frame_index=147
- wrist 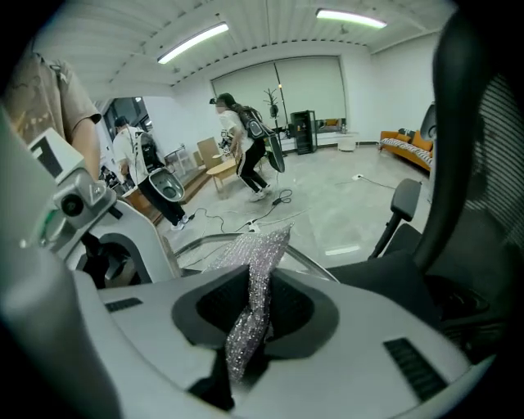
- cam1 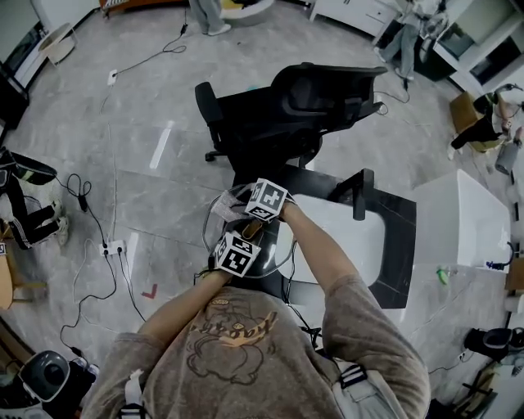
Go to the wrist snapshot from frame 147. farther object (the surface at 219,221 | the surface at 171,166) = the surface at 171,166
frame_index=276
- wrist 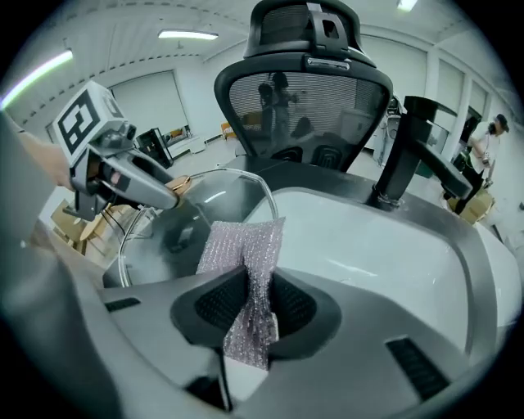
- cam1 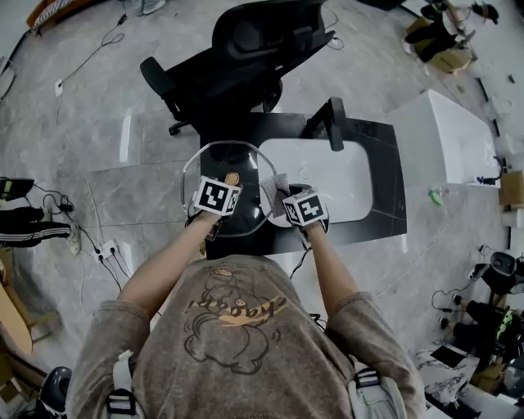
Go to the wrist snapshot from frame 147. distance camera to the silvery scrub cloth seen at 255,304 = 0.1 m
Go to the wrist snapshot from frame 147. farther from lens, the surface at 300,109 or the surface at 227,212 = the surface at 300,109
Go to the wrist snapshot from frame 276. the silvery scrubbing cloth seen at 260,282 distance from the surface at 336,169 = 0.6 m
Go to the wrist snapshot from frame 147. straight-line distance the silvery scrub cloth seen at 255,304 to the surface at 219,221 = 1.6 m
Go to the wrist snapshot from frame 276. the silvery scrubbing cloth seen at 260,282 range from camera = 0.1 m
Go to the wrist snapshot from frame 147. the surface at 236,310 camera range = 0.1 m
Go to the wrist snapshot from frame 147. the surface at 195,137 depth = 3.1 m
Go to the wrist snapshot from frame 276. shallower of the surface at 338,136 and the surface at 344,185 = the surface at 344,185
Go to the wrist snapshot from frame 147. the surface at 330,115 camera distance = 2.7 m
